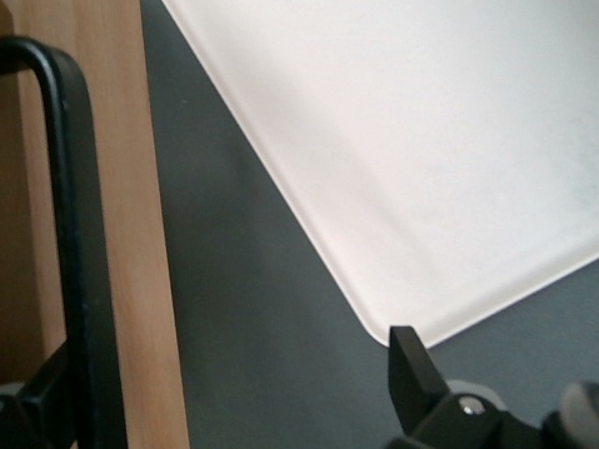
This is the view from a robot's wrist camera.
Distance of the handle located at (100, 432) from the lens? (Unit: centimeters) Roughly is fine. Just the number. Answer: 12
To center the handle located at (100, 432) on the gripper's axis, what sideways and vertical motion is required? (Unit: centimeters) Roughly is fine. Just the number. Use signs: + is right and up. Answer: [-3, -1]
